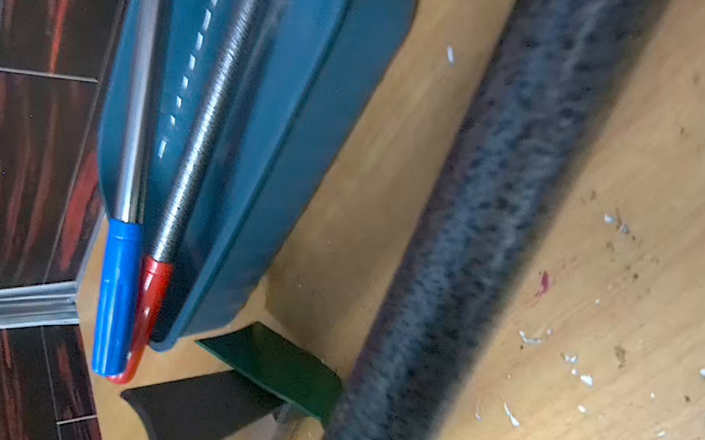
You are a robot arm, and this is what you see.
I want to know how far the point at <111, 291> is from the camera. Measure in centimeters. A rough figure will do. I'd say 37 centimeters.
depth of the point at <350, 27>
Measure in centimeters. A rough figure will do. 26 centimeters, roughly.
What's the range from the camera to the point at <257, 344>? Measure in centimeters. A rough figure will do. Its depth is about 37 centimeters.
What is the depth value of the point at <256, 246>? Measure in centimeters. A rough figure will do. Close to 36 centimeters.
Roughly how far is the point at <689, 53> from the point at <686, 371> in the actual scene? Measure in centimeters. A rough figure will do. That's roughly 11 centimeters.
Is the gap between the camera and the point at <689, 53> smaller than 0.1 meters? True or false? False
